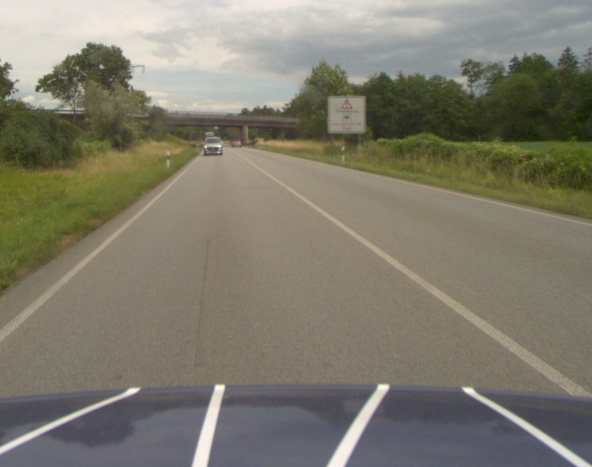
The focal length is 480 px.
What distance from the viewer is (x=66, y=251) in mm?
7064

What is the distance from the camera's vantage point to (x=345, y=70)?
49.7 metres

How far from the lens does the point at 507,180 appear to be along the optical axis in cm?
1659

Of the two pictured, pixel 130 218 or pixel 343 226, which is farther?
pixel 130 218

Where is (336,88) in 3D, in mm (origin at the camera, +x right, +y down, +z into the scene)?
(3990, -14950, 49355)

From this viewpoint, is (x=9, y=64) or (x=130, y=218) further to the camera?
(x=9, y=64)

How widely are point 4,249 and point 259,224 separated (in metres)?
4.47

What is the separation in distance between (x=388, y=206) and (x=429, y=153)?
50.5 feet

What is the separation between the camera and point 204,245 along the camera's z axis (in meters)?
7.62

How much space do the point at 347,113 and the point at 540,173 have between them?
60.5 ft

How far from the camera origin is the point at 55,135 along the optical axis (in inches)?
1014

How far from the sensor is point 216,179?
1959 cm

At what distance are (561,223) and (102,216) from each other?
855 centimetres

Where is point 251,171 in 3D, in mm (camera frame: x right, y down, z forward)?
(-2378, -3149, 24115)

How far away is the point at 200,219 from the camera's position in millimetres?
10062

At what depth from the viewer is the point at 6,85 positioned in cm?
6559

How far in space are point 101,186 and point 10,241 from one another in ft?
37.5

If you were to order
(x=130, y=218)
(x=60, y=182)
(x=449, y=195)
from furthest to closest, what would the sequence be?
(x=60, y=182)
(x=449, y=195)
(x=130, y=218)

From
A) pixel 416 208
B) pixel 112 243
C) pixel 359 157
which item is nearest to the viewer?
pixel 112 243

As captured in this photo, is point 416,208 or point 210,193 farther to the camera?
point 210,193

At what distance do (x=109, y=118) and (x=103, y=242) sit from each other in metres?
39.6

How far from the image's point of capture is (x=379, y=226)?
30.2 ft

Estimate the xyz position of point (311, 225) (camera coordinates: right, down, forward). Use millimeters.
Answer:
(205, -187, 9216)
